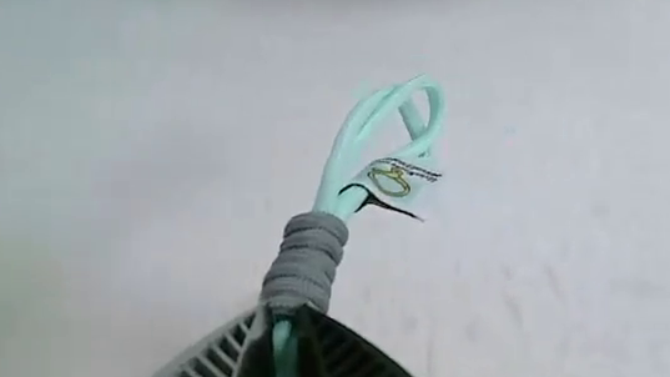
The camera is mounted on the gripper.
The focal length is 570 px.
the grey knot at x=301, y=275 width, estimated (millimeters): 15
